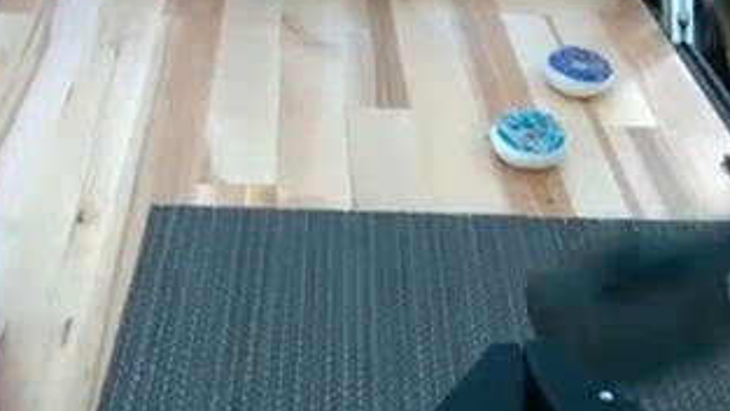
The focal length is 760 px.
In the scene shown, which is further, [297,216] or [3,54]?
[3,54]

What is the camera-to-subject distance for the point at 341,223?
0.429m

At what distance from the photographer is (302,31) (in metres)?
0.587

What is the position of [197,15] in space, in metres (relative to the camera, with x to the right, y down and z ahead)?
(-0.123, -0.141, 0.594)

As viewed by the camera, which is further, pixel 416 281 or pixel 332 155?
pixel 332 155

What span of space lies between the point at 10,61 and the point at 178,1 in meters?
0.133

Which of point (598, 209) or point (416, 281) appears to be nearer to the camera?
point (416, 281)

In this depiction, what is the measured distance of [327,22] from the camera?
0.599m

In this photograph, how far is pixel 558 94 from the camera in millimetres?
543

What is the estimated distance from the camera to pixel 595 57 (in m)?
0.556

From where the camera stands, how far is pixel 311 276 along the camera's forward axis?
397mm

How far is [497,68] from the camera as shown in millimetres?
566

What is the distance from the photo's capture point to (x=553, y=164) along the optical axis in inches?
18.70

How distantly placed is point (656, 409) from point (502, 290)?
0.099m

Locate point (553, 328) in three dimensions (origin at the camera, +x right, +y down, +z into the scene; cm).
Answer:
(4.4, 2.8, 17.1)

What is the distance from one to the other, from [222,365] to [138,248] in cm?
9.0

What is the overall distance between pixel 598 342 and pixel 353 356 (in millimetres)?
215

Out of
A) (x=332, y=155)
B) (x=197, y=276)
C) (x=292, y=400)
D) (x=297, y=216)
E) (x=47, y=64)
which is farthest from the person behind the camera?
(x=47, y=64)

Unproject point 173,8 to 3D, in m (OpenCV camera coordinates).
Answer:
(-0.141, -0.148, 0.600)

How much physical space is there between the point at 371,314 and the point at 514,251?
9.3 centimetres

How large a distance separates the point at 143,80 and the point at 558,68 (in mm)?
286

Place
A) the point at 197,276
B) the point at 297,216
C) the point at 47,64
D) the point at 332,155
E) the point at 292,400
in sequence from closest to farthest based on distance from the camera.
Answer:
the point at 292,400 < the point at 197,276 < the point at 297,216 < the point at 332,155 < the point at 47,64

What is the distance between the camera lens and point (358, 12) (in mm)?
616
